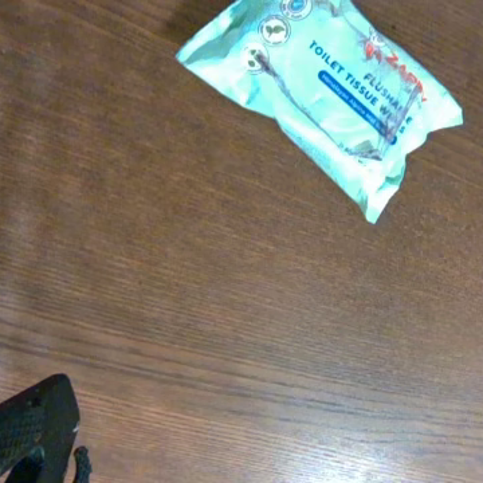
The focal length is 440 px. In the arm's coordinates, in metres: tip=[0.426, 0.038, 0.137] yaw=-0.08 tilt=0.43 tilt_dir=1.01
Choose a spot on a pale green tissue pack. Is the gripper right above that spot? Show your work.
Pale green tissue pack: pixel (295, 58)
Where the gripper would land: (239, 282)
Gap right in the image ≈ 0.022 m
Gap up in the image ≈ 0.108 m
Image right, in the arm's axes = (cos(yaw), sin(yaw)) = (cos(-0.08), sin(-0.08)) = (0.997, -0.080)
Image up, in the arm's axes = (-sin(yaw), cos(yaw)) = (0.080, 0.997)
Move = gap right × image right + gap up × image up = 0.022 × (0.997, -0.080) + 0.108 × (0.080, 0.997) = (0.031, 0.106) m
Goal = tip + move = (0.426, 0.038) + (0.031, 0.106) = (0.457, 0.144) m
Distance to move = √(0.031² + 0.106²) = 0.110 m
Lined up (within 0.02 m)? 0.110 ≥ 0.02, so no
